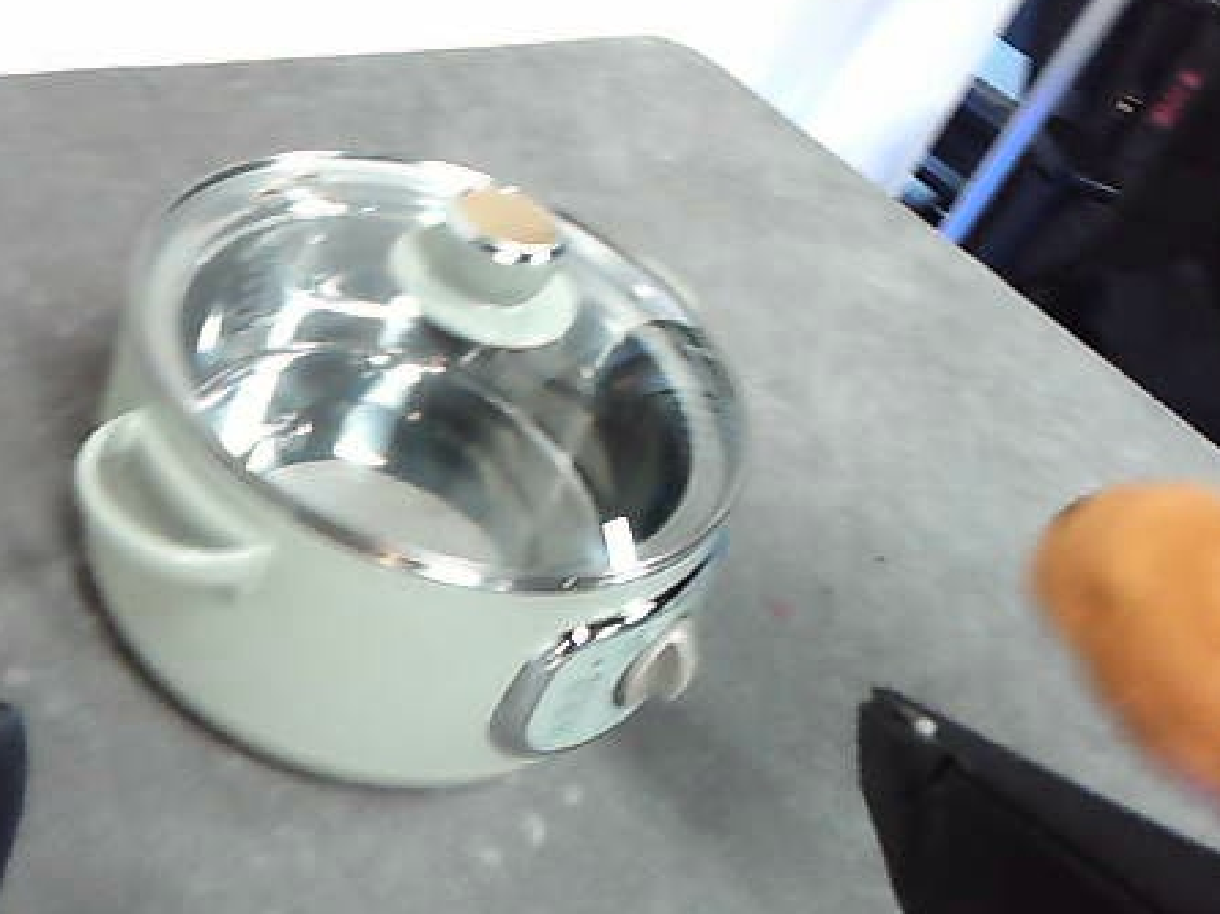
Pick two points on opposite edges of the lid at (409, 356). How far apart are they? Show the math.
Actual size ≈ 22.9 cm
Opposite edges: (163, 233), (723, 513)
Size in the image = √((723 - 163)² + (513 - 233)²) = 626 px
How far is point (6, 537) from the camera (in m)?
0.516
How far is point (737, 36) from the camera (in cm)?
120.8
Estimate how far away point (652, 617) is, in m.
0.421
